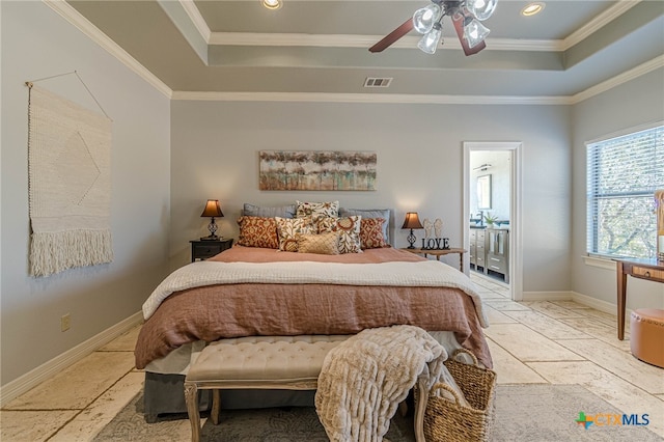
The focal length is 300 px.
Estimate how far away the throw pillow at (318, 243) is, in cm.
289.1
